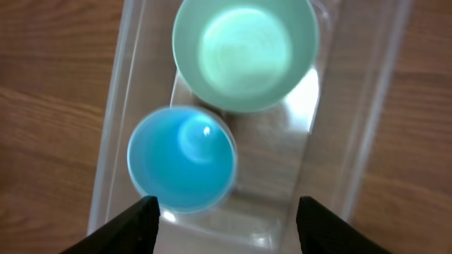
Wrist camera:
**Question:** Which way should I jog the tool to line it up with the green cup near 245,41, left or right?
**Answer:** Right.

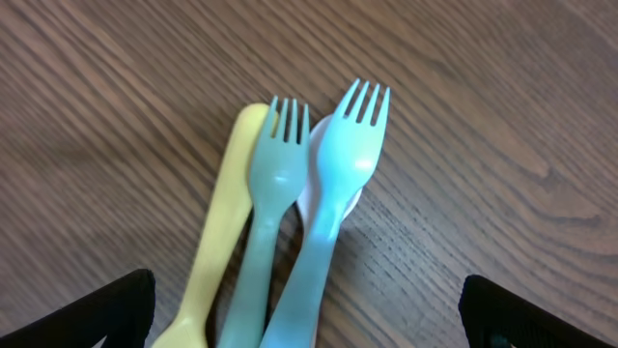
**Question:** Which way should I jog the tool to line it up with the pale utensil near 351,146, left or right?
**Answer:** Right.

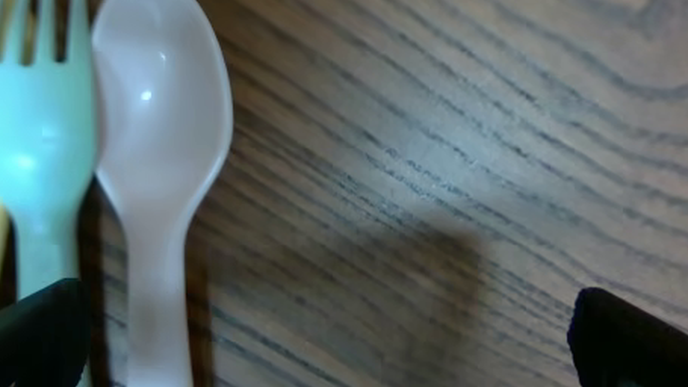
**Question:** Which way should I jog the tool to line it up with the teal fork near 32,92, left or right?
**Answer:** Left.

